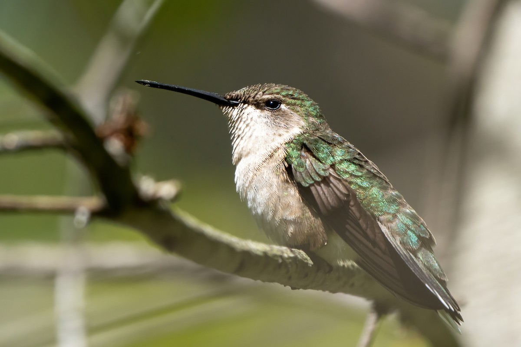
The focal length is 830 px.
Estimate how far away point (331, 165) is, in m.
0.155
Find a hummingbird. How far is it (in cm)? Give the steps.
Pixel: (326, 194)
Edges: (141, 80), (461, 317)
Span in the image = sqrt((461 - 141)^2 + (317 - 80)^2) = 398 px
True span: about 7.3 cm
Depth = focal length * true span / span in the image = 830 * 7.3 / 398 = 15.2 cm
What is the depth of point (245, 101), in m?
0.157
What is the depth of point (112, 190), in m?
0.192
